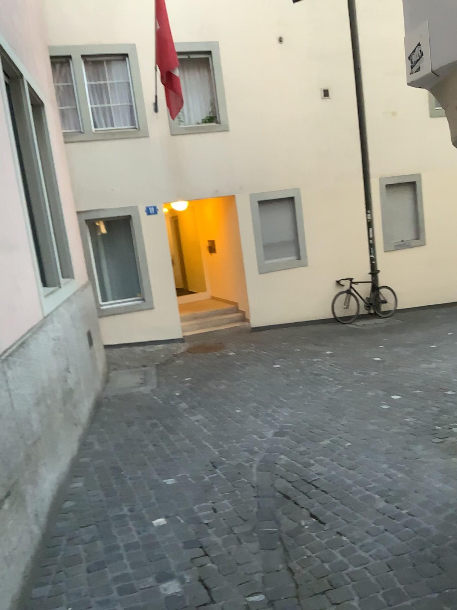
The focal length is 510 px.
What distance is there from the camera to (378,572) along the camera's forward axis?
92.5 inches

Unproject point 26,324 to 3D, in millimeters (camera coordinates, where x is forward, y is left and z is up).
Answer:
(3400, 1345, -172)

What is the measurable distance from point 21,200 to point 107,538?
2569 mm

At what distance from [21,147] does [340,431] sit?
395 centimetres

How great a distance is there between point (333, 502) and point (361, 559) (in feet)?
1.95

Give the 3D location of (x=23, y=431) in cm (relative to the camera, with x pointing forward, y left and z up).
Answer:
(297, 119, -77)

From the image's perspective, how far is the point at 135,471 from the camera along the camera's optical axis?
3844 millimetres

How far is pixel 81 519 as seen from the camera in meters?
3.16

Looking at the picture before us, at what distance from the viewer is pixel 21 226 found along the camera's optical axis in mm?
3766

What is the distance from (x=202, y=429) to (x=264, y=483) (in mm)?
1319

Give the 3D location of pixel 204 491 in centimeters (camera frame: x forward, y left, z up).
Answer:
(343, 15, -130)

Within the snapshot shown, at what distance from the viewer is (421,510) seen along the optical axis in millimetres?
2811

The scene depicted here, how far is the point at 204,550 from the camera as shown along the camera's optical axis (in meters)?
2.74

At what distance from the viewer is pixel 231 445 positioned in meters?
4.21

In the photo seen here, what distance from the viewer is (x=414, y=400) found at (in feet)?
15.8

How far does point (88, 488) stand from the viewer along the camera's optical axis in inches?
142
